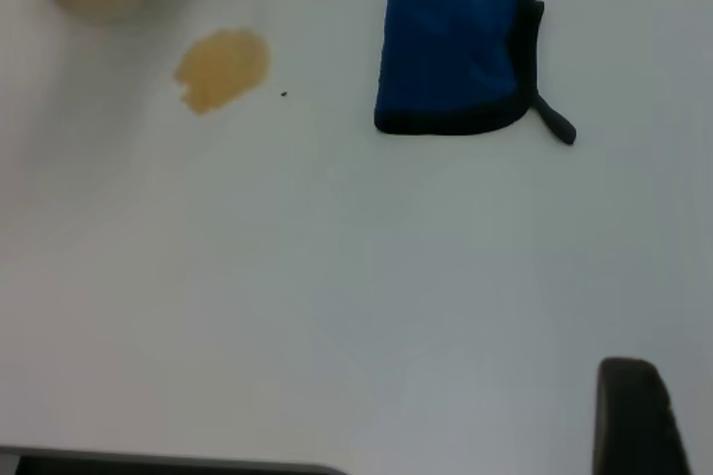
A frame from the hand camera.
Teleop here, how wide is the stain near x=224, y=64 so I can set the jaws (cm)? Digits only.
6.0

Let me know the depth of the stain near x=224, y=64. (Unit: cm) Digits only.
61.0

